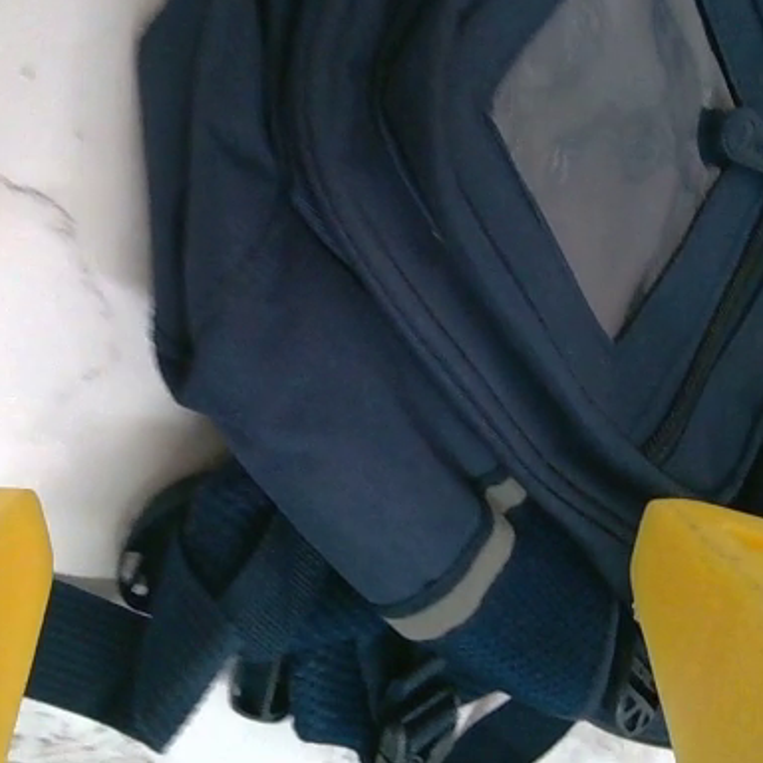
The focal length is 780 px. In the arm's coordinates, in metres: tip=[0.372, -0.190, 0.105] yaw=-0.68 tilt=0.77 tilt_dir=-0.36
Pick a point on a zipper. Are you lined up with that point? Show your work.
Zipper: pixel (732, 134)
Spot straight below the gripper: (48, 393)
Offset right in the image ≈ 0.182 m
Offset up in the image ≈ 0.048 m
Image right, in the arm's axes = (cos(yaw), sin(yaw)) = (cos(-0.68), sin(-0.68)) = (0.778, -0.629)
Image up, in the arm's axes = (-sin(yaw), cos(yaw)) = (0.629, 0.778)
Move = offset right * image right + offset up * image up = 0.182 * (0.778, -0.629) + 0.048 * (0.629, 0.778) = (0.172, -0.077) m
New position = tip + move = (0.372, -0.190) + (0.172, -0.077) = (0.544, -0.267) m
Distance to move = sqrt(0.172^2 + (-0.077)^2) = 0.188 m
Lined up (within 0.02 m)? 0.188 >= 0.02, so no
